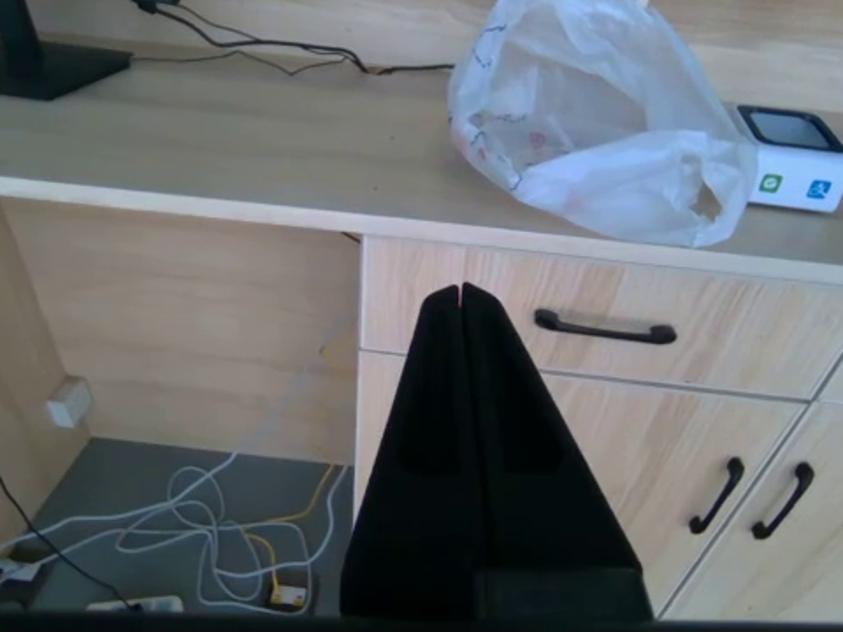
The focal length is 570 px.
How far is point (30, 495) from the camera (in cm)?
129.8
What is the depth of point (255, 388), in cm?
136.9
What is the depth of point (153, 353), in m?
1.31
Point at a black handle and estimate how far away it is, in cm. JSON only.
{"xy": [698, 524], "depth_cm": 71.1}
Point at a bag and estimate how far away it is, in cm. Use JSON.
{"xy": [592, 125], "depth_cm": 65.7}
